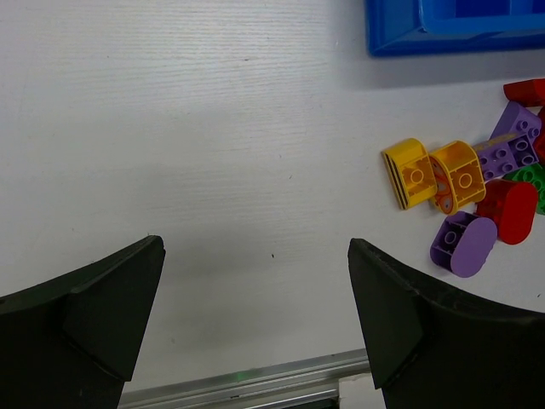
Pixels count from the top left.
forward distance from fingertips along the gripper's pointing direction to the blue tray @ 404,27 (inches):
7.2
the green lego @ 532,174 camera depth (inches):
13.5
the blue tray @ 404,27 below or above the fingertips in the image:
above
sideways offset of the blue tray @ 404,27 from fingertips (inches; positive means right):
4.3
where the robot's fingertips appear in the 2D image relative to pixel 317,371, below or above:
above
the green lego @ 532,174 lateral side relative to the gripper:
right
